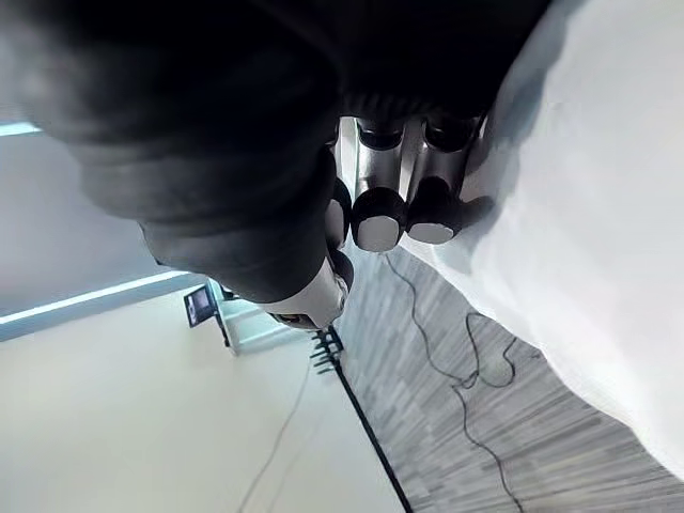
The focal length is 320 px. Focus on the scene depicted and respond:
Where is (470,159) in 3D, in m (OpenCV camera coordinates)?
(0.043, -0.034, 0.102)

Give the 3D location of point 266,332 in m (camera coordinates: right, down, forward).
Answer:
(-0.554, 0.534, 2.695)

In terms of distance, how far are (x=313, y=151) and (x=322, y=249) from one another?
0.100ft

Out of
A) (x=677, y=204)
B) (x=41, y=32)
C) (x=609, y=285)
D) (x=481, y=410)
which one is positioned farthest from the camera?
(x=481, y=410)

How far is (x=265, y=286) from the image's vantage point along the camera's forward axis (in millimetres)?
87

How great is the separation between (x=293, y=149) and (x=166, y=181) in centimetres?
2.4

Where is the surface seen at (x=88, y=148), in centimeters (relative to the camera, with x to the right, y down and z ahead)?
(-3.9, -1.9, 5.1)

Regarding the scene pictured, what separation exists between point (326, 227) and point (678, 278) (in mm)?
82

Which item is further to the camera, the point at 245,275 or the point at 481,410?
the point at 481,410

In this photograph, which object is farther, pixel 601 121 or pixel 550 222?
pixel 550 222

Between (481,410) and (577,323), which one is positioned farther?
(481,410)

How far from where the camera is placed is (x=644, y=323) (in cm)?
7.7

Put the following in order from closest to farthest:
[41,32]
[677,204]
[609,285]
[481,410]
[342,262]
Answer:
[41,32]
[677,204]
[609,285]
[342,262]
[481,410]

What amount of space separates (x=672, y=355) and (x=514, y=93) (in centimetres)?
7.2

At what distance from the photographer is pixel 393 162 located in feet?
0.363

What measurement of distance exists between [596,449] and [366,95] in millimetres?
1005

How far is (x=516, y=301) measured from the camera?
12.8 centimetres

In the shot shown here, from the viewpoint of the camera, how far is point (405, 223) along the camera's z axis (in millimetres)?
107

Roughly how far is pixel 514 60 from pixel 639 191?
39 millimetres

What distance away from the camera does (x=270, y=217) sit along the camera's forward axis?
0.069 m

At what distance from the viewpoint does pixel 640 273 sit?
0.240 feet

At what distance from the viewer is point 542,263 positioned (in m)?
0.101

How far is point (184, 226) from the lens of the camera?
0.067m
